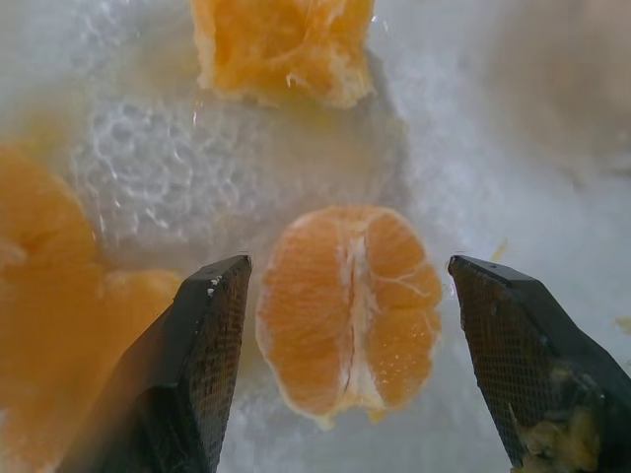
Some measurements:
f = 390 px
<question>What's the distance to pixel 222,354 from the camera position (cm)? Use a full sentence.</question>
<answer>From where the picture was taken, pixel 222,354 is about 8.1 centimeters away.</answer>
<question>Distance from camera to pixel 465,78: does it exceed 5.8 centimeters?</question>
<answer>Yes</answer>
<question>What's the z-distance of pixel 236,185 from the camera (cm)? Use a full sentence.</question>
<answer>Pixel 236,185 lies at roughly 12.1 centimeters from the camera.</answer>
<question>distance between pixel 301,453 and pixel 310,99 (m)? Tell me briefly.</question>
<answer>Straight-line distance, pixel 301,453 to pixel 310,99: 0.118 meters.</answer>
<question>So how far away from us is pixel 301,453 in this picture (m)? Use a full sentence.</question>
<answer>The estimated depth of pixel 301,453 from the camera is 0.132 meters.</answer>
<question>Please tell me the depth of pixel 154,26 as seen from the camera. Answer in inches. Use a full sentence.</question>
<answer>Pixel 154,26 is at a depth of 4.4 inches.</answer>
